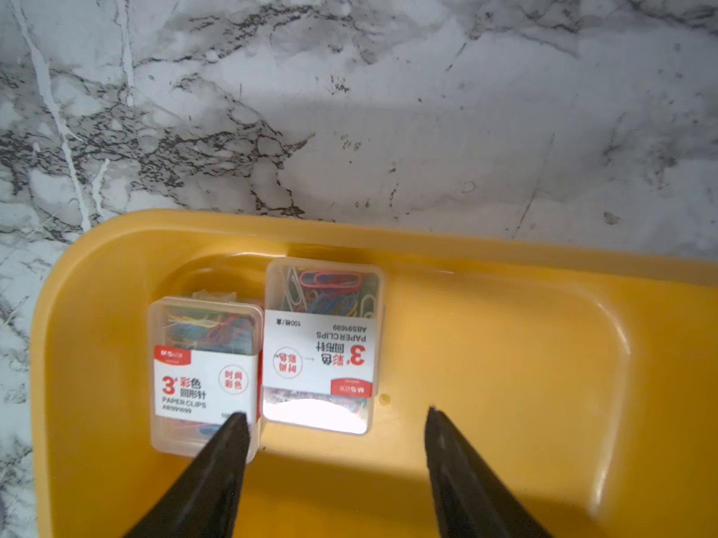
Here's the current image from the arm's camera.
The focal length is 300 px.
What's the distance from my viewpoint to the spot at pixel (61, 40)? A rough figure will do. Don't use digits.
Fourteen centimetres
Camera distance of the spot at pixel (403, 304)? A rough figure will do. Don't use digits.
Fifteen centimetres
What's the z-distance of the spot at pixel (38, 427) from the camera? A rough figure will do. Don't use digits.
Nine centimetres
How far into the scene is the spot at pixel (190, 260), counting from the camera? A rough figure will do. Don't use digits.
Fourteen centimetres
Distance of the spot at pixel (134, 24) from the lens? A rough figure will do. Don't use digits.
Fourteen centimetres
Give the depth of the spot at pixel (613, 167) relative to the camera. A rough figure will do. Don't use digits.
Fourteen centimetres
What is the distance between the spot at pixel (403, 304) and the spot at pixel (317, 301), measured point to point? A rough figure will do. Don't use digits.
Five centimetres
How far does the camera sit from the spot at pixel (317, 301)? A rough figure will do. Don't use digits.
Twelve centimetres
